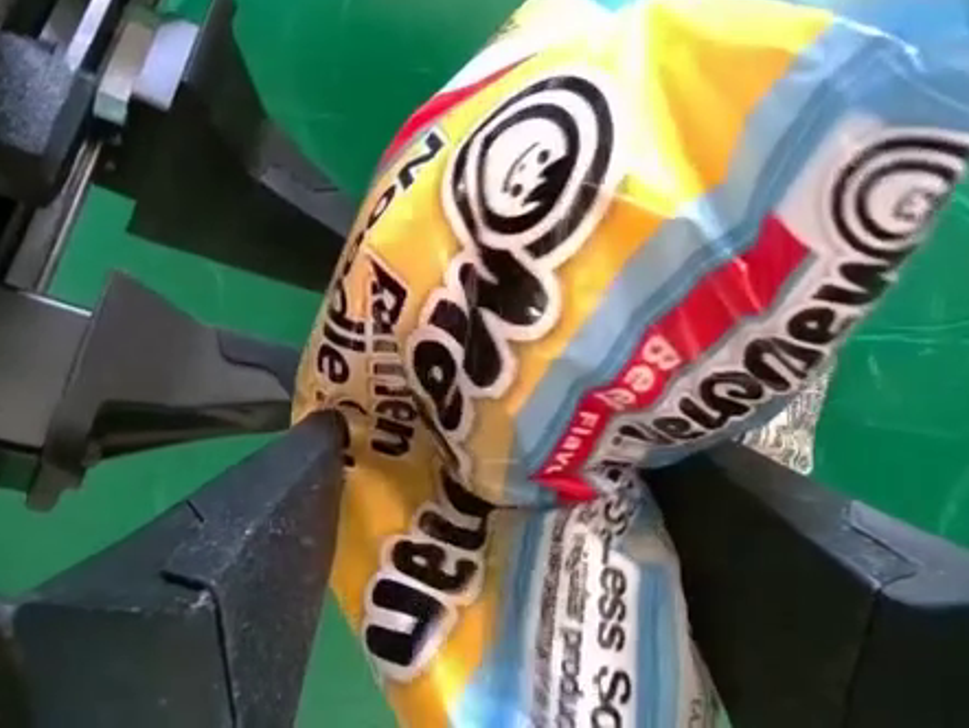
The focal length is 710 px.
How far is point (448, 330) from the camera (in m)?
0.08
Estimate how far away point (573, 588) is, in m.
0.08
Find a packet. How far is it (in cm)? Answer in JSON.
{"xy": [658, 191], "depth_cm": 6.7}
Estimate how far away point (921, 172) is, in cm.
5.8
